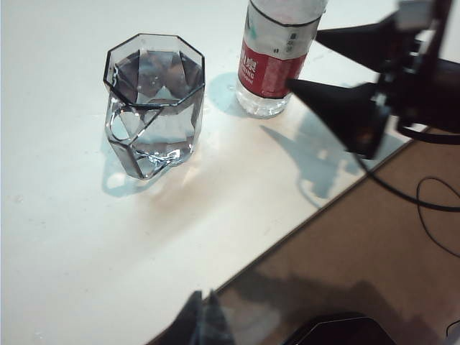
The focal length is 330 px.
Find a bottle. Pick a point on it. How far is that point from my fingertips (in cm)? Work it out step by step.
Where the fingertips would meet: at (204, 304), depth ≈ 9.5 cm
Bottle: at (282, 26), depth ≈ 27.5 cm
Forward = object depth - fingertip depth = 27.5 - 9.5 = 18.0 cm
Right of the fingertips ≈ 4.8 cm
Down from the fingertips ≈ -16.1 cm
Distance = √(forward² + right² + down²) = √(18.0² + 4.8² + (-16.1)²) = 24.6 cm
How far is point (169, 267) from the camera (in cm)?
28.7
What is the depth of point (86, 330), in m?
0.26
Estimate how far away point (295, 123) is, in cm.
37.8
